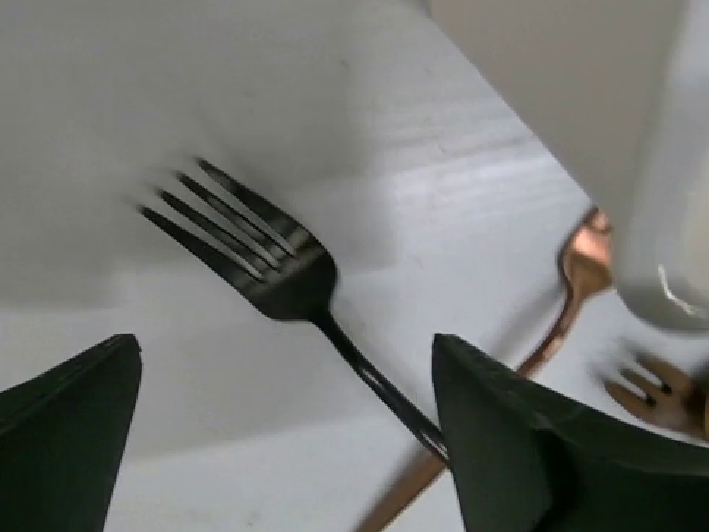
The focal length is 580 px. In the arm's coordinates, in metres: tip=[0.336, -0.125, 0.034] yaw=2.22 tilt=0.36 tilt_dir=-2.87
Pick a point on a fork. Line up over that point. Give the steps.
Fork: pixel (268, 260)
Spot straight below the gripper: (275, 307)
Offset right in the image ≈ -0.002 m
Offset up in the image ≈ 0.016 m
Image right, in the arm's axes = (cos(yaw), sin(yaw)) = (cos(2.22), sin(2.22)) = (-0.605, 0.797)
Image up, in the arm's axes = (-sin(yaw), cos(yaw)) = (-0.797, -0.605)
Move = offset right × image right + offset up × image up = -0.002 × (-0.605, 0.797) + 0.016 × (-0.797, -0.605) = (-0.012, -0.011) m
Goal = tip + move = (0.336, -0.125) + (-0.012, -0.011) = (0.324, -0.136) m
Length of the move = √((-0.012)² + (-0.011)²) = 0.016 m
Already lined up (within 0.02 m)? 0.016 < 0.02, so yes
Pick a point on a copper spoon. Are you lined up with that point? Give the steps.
Copper spoon: pixel (585, 254)
Spot straight below the gripper: (275, 307)
Offset right in the image ≈ 0.093 m
Offset up in the image ≈ 0.011 m
Image right, in the arm's axes = (cos(yaw), sin(yaw)) = (cos(2.22), sin(2.22)) = (-0.605, 0.797)
Image up, in the arm's axes = (-sin(yaw), cos(yaw)) = (-0.797, -0.605)
Move = offset right × image right + offset up × image up = 0.093 × (-0.605, 0.797) + 0.011 × (-0.797, -0.605) = (-0.065, 0.067) m
Goal = tip + move = (0.336, -0.125) + (-0.065, 0.067) = (0.271, -0.058) m
Length of the move = √((-0.065)² + 0.067²) = 0.093 m
Lined up (within 0.02 m)? 0.093 ≥ 0.02, so no
